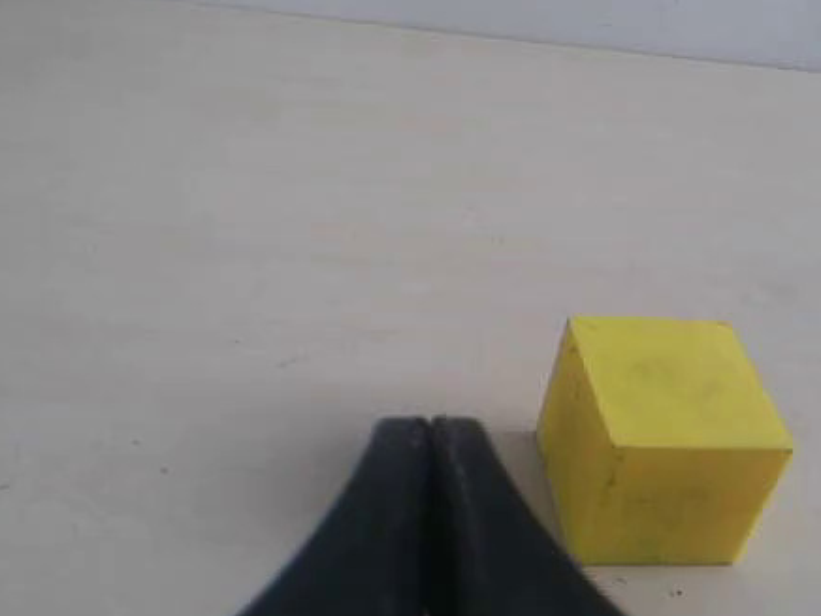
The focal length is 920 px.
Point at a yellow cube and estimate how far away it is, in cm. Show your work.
Location: (663, 441)
Endpoints: (665, 319), (665, 566)
Size in the image = 566 − 319 = 247 px
Real size ≈ 8.2 cm
Depth = focal length × real size / size in the image = 920 × 8.2 / 247 = 30.5 cm
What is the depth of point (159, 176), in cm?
46.3
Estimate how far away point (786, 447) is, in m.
0.282
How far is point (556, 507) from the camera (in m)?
0.325
